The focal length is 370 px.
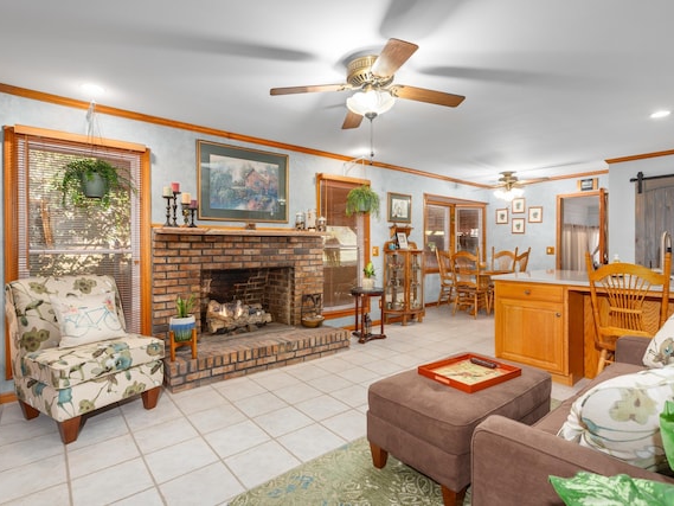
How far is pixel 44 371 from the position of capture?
230 cm

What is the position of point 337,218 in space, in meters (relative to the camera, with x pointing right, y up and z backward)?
(0.00, 0.46, -5.06)

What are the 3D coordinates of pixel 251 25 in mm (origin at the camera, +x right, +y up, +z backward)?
(-473, 1267, -2093)

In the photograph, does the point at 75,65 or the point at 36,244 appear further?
the point at 36,244

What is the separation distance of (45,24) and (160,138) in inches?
58.9

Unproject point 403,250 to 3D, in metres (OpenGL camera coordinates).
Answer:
(0.95, 0.03, -5.32)

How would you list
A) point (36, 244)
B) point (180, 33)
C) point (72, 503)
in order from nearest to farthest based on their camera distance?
point (72, 503), point (180, 33), point (36, 244)

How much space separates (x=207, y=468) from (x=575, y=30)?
10.4 feet

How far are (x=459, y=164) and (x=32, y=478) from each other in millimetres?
5479

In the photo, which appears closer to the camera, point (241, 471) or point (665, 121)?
point (241, 471)

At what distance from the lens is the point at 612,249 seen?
16.8 ft

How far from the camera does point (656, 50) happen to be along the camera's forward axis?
2298 mm

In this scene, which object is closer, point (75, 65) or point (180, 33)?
point (180, 33)

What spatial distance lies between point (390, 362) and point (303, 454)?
1794mm

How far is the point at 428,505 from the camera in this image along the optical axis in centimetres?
169

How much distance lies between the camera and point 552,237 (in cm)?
664

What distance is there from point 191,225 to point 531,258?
6043 millimetres

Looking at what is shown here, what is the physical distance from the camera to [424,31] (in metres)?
2.10

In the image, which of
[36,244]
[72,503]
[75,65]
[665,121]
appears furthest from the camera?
[665,121]

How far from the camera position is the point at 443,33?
6.96 feet

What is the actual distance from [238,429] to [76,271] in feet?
6.60

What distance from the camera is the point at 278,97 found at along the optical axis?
3.04 meters

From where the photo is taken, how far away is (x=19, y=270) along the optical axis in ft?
9.66
